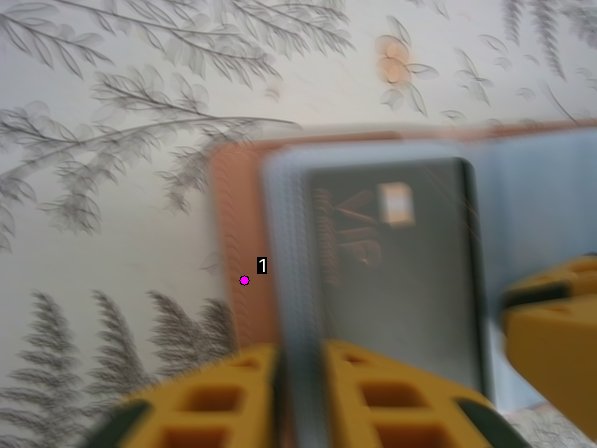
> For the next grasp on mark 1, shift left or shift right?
left
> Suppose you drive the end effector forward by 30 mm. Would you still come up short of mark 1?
No
